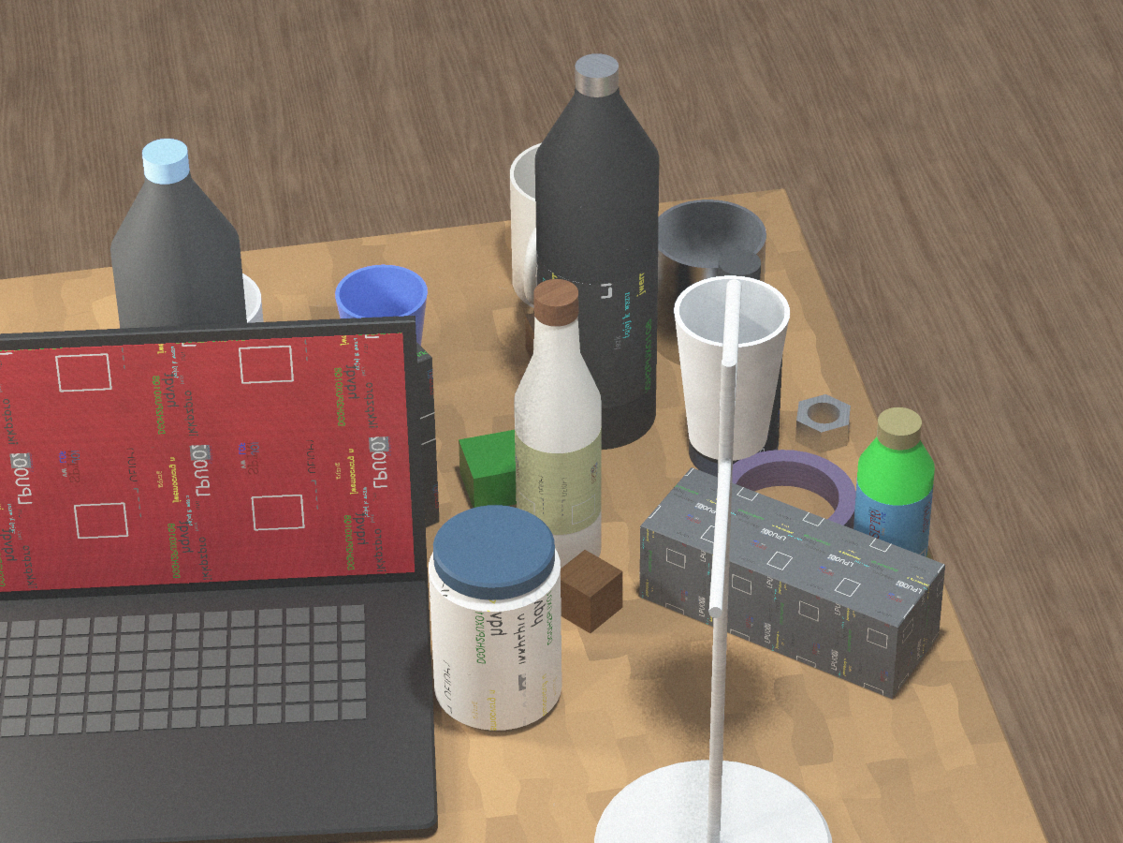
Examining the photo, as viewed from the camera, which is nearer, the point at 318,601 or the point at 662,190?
the point at 318,601

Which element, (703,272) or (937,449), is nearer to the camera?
(703,272)

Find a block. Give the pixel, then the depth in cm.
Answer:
[590,591], 219.9 cm

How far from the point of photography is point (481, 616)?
6.797ft

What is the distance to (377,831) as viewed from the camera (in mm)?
2064

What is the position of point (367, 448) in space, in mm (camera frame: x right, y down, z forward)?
(-132, 18, 2176)

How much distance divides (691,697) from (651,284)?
0.314 m

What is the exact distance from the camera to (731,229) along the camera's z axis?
245.0 centimetres

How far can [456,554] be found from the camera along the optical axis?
2.080m

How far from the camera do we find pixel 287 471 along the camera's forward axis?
85.95 inches

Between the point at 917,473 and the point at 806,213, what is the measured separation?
67.28 inches

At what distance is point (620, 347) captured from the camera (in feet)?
7.575

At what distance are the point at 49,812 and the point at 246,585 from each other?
0.240 m

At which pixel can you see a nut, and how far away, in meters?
[823, 423], 2.356 meters

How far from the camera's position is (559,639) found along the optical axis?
6.985 feet

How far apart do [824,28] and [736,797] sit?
2.252 meters

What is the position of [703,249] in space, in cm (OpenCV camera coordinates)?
(11.0, -13.3, 246.8)

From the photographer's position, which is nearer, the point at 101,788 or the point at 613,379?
the point at 101,788

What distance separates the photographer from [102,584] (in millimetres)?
2227
